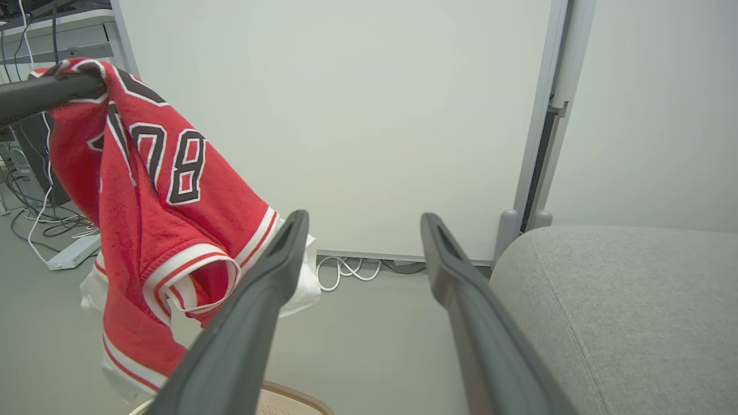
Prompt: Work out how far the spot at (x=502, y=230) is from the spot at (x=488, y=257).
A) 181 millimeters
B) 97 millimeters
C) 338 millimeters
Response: B

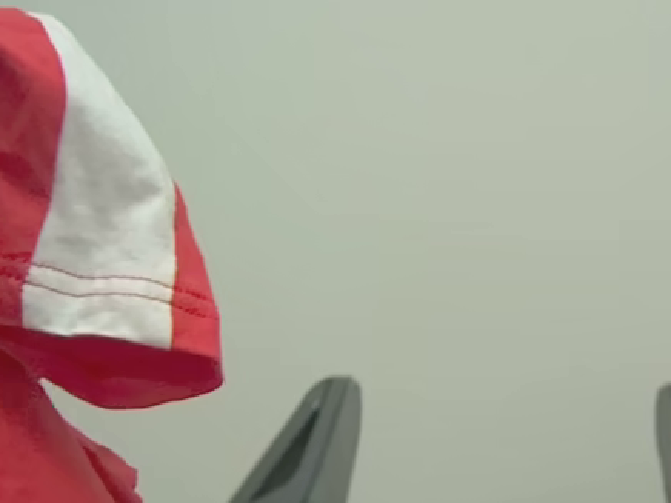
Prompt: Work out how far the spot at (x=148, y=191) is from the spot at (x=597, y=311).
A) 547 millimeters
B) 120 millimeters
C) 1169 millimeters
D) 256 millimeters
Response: A

